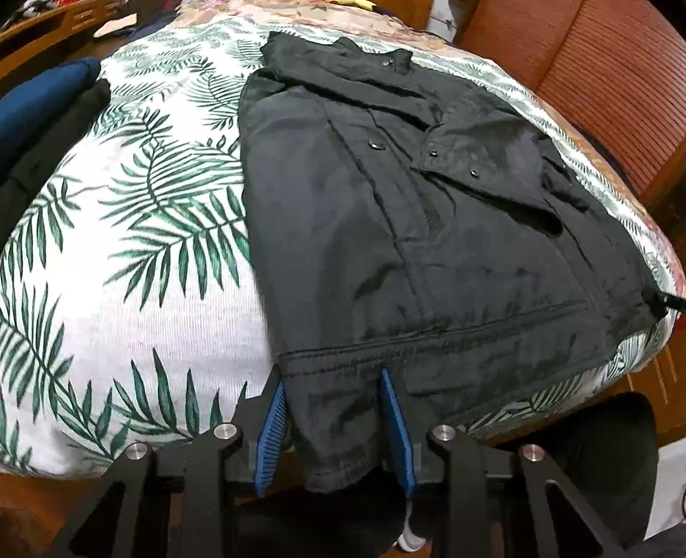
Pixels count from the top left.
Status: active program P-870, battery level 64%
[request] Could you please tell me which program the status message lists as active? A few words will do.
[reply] Program P-870
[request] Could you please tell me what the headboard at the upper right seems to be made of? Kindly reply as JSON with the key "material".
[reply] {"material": "wood"}
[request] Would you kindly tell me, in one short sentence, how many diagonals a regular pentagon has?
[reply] A regular pentagon has five diagonals.
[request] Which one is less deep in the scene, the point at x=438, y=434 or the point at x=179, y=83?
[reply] The point at x=438, y=434.
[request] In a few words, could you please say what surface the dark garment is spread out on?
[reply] A bed with a leaf-patterned sheet
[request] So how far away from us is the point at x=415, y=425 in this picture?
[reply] 7.6 cm.
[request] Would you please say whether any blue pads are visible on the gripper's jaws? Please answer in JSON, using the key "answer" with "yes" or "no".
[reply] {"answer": "yes"}
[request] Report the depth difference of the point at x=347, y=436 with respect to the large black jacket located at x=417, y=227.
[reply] -5.9 cm.
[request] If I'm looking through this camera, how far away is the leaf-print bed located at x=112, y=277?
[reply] 10.4 cm.
